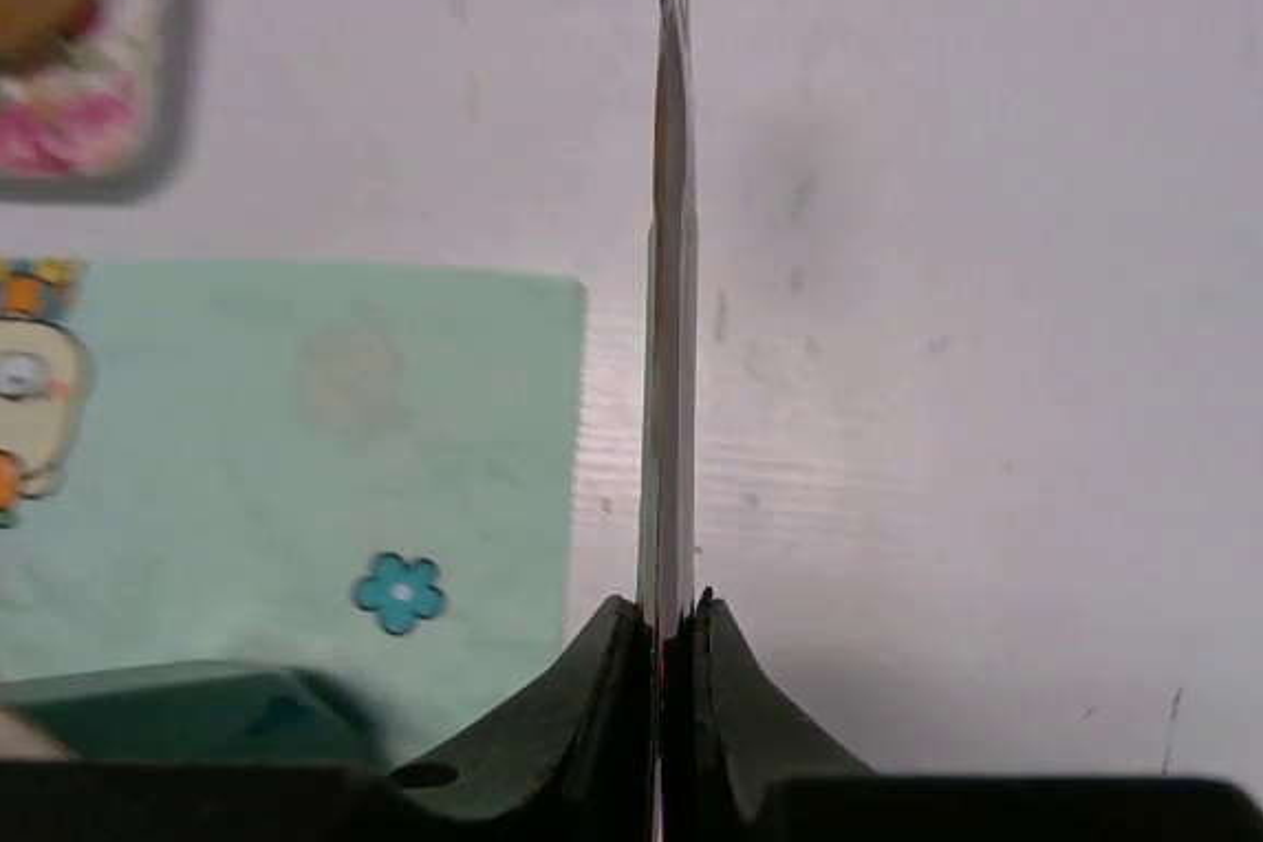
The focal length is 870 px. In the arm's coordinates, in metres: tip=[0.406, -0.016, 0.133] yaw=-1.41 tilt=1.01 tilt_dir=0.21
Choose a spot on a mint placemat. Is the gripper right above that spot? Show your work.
Mint placemat: at (289, 466)
Spot straight below the gripper: (712, 622)
Gap right in the image ≈ -0.131 m
Gap up in the image ≈ 0.047 m
Image right, in the arm's axes = (cos(yaw), sin(yaw)) = (cos(-1.41), sin(-1.41)) = (0.160, -0.987)
Image up, in the arm's axes = (-sin(yaw), cos(yaw)) = (0.987, 0.160)
Move = gap right × image right + gap up × image up = -0.131 × (0.160, -0.987) + 0.047 × (0.987, 0.160) = (0.025, 0.137) m
Target = tip + move = (0.406, -0.016) + (0.025, 0.137) = (0.431, 0.121) m
Length of the move = √(0.025² + 0.137²) = 0.139 m
Lined up (within 0.02 m)? 0.139 ≥ 0.02, so no
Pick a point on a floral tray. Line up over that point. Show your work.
Floral tray: at (73, 113)
Spot straight below the gripper: (712, 622)
Gap right in the image ≈ -0.206 m
Gap up in the image ≈ 0.161 m
Image right, in the arm's axes = (cos(yaw), sin(yaw)) = (cos(-1.41), sin(-1.41)) = (0.160, -0.987)
Image up, in the arm's axes = (-sin(yaw), cos(yaw)) = (0.987, 0.160)
Move = gap right × image right + gap up × image up = -0.206 × (0.160, -0.987) + 0.161 × (0.987, 0.160) = (0.126, 0.229) m
Target = tip + move = (0.406, -0.016) + (0.126, 0.229) = (0.532, 0.213) m
Length of the move = √(0.126² + 0.229²) = 0.261 m
Lined up before moving (within 0.02 m)? 0.261 ≥ 0.02, so no
